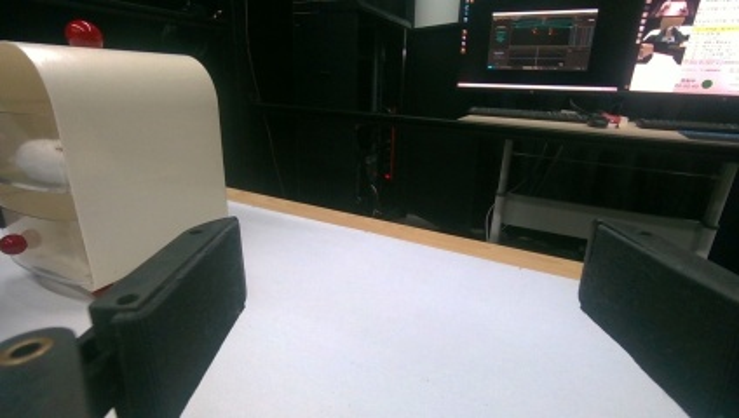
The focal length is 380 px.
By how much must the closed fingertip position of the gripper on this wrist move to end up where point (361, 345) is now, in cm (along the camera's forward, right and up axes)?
(18.2, -1.5, -10.0)

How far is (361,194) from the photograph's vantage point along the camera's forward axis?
2.028m

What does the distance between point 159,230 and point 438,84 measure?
6.366 feet

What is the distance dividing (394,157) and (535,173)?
822 millimetres

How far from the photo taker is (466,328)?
32.1 centimetres

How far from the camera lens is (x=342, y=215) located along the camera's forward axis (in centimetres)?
61.7

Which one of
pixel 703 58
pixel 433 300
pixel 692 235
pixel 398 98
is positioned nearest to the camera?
pixel 433 300

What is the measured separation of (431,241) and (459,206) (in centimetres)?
160.1

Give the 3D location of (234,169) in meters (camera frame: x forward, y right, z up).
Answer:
(1.595, -0.571, 0.165)

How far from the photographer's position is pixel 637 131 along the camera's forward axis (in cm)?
118.5

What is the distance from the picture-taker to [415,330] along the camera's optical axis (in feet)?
1.038

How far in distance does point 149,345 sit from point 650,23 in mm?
1785

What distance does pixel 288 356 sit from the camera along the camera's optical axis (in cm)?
27.9

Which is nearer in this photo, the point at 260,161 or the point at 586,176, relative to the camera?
the point at 260,161

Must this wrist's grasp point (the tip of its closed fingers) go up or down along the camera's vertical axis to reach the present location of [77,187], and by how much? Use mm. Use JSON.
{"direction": "up", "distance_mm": 24}

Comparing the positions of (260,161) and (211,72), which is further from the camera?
(260,161)

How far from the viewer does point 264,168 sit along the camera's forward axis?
1.688 meters

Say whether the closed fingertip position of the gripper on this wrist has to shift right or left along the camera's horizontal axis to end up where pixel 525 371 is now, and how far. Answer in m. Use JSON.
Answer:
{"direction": "right", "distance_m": 0.105}

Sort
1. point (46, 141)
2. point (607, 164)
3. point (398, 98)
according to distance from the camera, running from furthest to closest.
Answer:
point (398, 98), point (607, 164), point (46, 141)

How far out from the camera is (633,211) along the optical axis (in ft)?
5.917

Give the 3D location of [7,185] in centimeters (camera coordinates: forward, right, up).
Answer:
(31.3, -30.1, 2.0)

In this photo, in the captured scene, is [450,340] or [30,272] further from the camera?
[30,272]

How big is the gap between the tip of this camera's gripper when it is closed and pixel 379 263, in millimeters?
323

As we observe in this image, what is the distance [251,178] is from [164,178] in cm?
133.1

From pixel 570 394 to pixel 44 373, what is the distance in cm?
29.4

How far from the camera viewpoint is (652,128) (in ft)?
4.234

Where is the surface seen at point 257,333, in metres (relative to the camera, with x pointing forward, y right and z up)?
(0.302, -0.090, -0.100)
